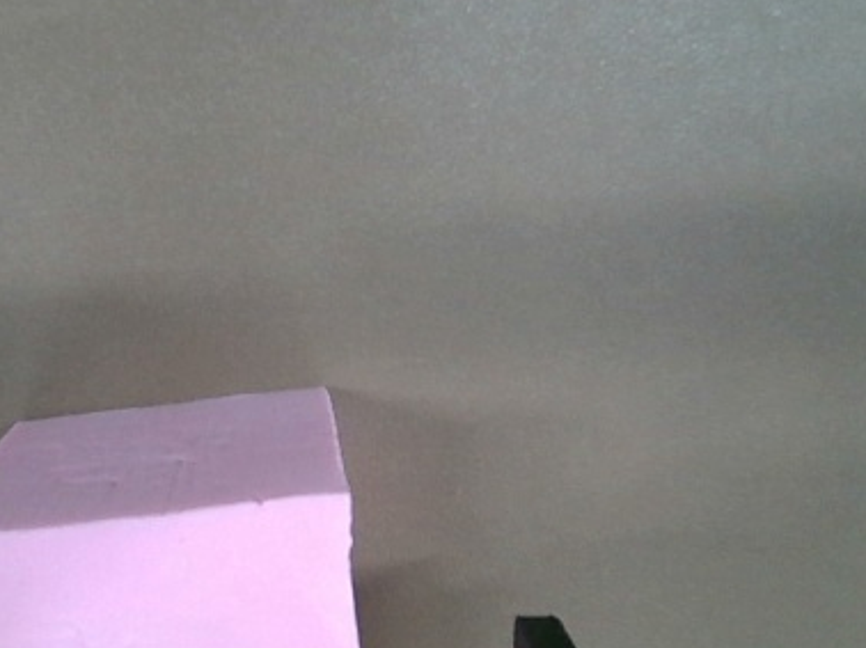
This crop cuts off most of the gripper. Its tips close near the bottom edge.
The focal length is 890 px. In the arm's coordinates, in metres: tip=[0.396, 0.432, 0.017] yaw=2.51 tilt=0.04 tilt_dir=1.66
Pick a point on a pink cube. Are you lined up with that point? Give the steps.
Pink cube: at (159, 644)
Spot straight below the gripper: (253, 635)
Gap right in the picture: about -0.010 m
Gap up in the picture: about 0.021 m
Picture right, in the arm's axes = (cos(yaw), sin(yaw)) = (cos(2.51), sin(2.51)) = (-0.807, 0.590)
Picture up, in the arm's axes = (-sin(yaw), cos(yaw)) = (-0.590, -0.807)
Move = gap right * picture right + gap up * picture up = -0.010 * (-0.807, 0.590) + 0.021 * (-0.590, -0.807) = (-0.004, -0.023) m
Goal = tip + move = (0.396, 0.432) + (-0.004, -0.023) = (0.392, 0.409) m
Distance to move = sqrt((-0.004)^2 + (-0.023)^2) = 0.023 m
Lined up (within 0.02 m)? 0.023 >= 0.02, so no
